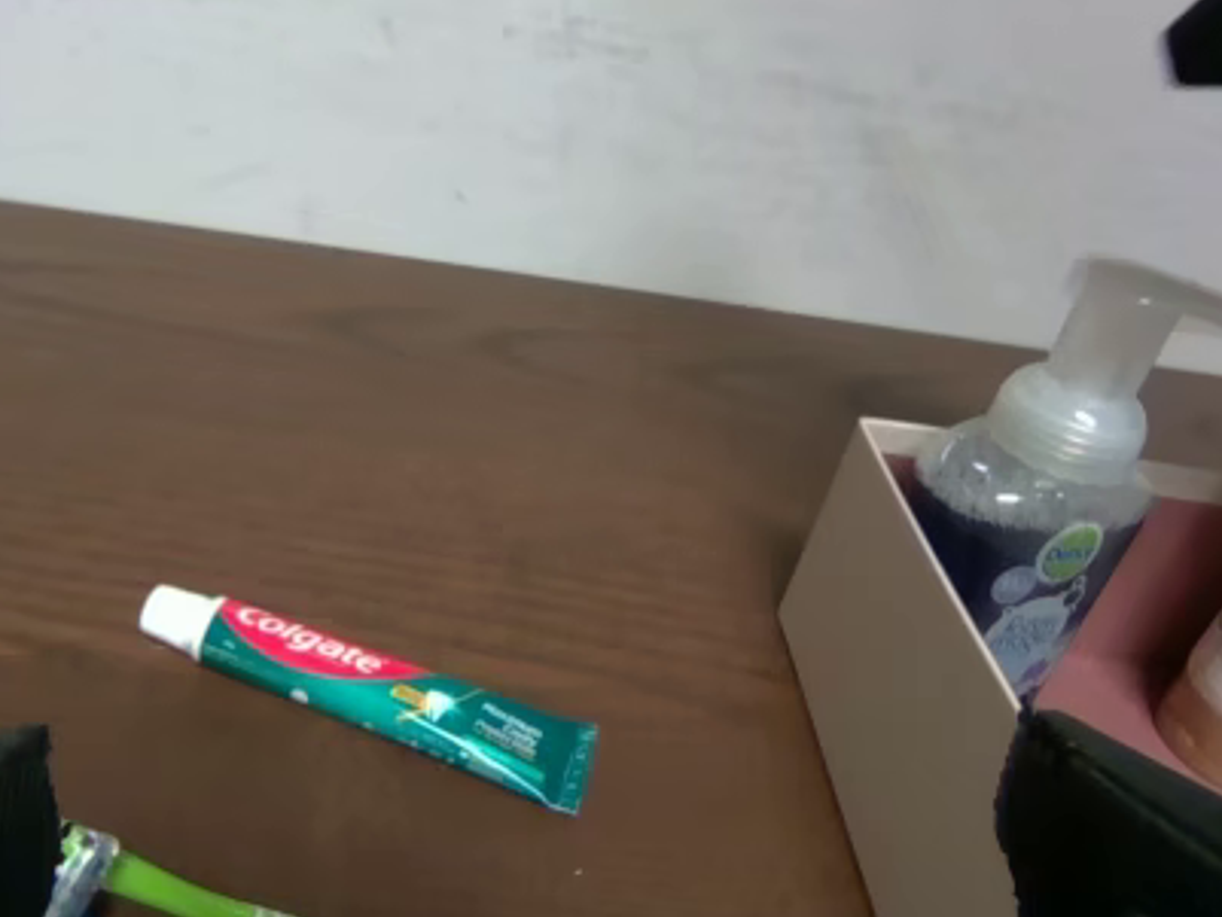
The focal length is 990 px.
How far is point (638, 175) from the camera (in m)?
0.586
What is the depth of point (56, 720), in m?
0.288
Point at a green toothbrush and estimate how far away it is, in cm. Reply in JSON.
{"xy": [208, 909], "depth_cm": 24.0}
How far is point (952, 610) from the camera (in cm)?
26.5
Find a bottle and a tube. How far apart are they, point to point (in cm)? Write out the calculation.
Bottle: at (1028, 495), depth ≈ 28.7 cm
Tube: at (519, 747), depth ≈ 29.6 cm
Difference across the image ≈ 16.7 cm
Depth difference = 29.6 - 28.7 = 0.9 cm
Total distance = √(difference across the image² + depth difference²) = √(16.7² + 0.9²) = 16.7 cm
